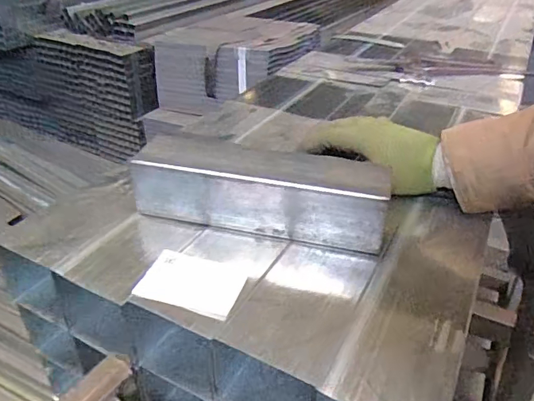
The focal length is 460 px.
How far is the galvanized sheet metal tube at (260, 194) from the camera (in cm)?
43.0
